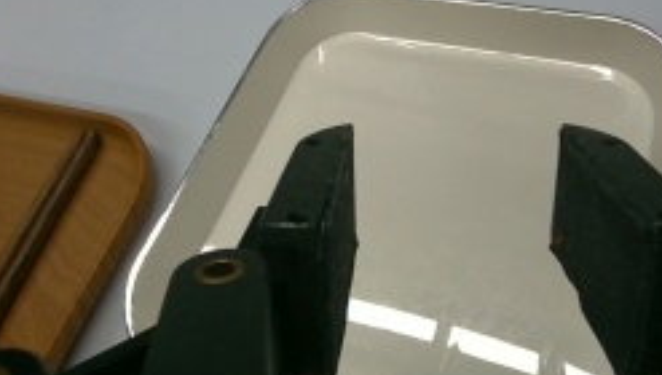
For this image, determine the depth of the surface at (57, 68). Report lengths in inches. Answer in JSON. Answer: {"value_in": 10.8}
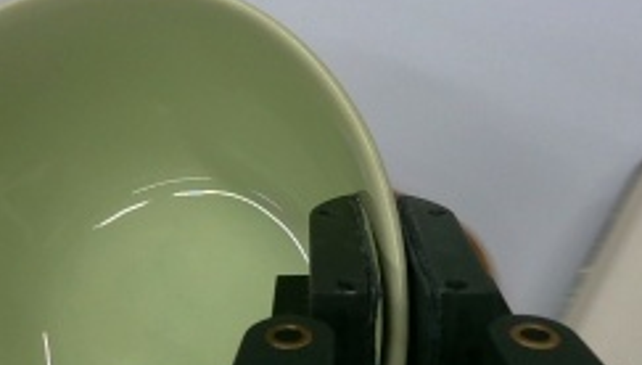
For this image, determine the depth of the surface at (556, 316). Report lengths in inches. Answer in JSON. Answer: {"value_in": 7.8}
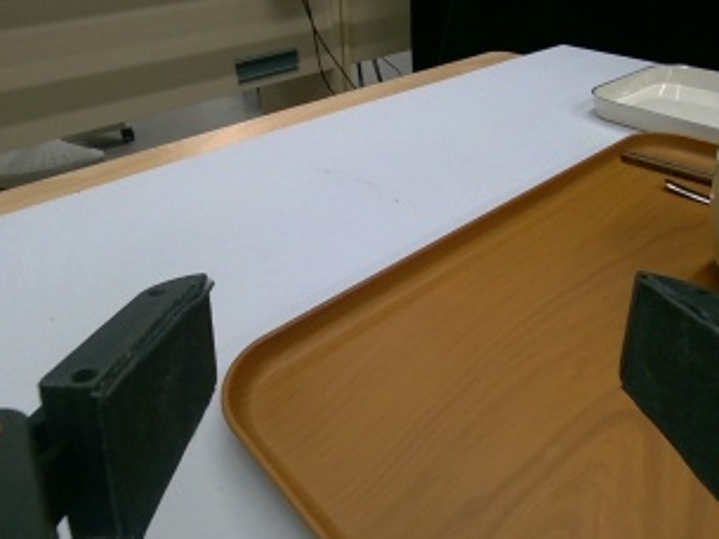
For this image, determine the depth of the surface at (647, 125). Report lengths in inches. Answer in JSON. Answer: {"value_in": 16.1}
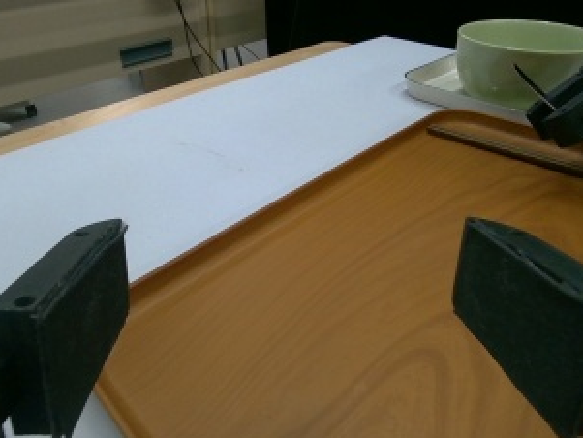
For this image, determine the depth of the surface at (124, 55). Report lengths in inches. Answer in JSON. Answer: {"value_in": 54.7}
